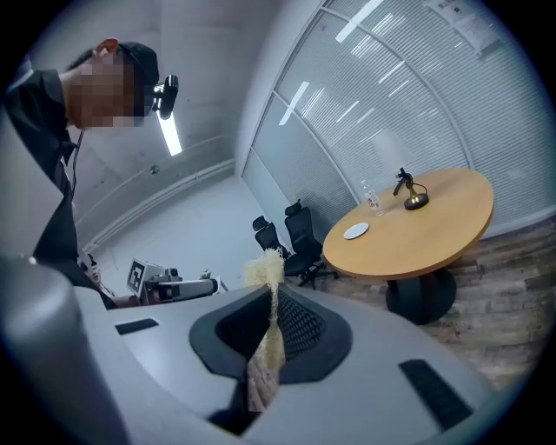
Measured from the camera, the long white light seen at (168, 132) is 4.2ft away.
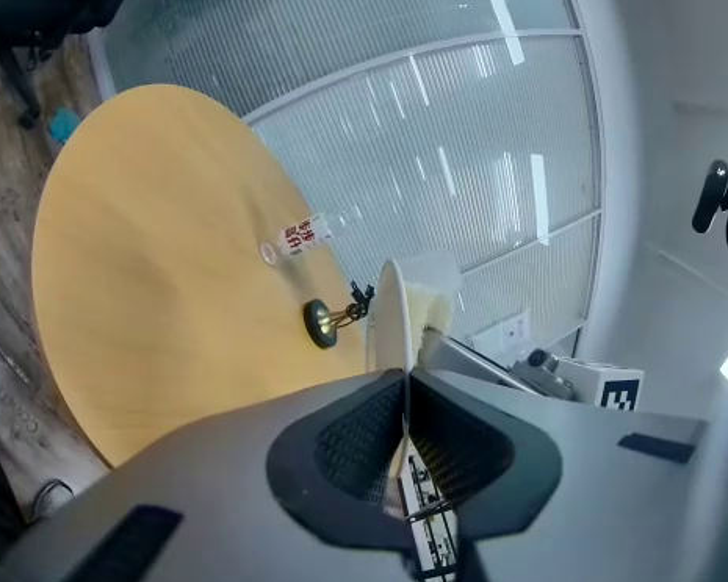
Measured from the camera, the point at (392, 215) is 3.3ft away.
